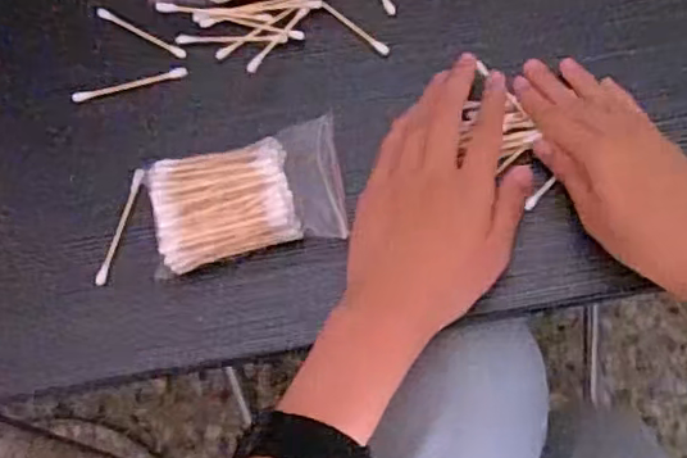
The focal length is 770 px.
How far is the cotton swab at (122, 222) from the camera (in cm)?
43.6
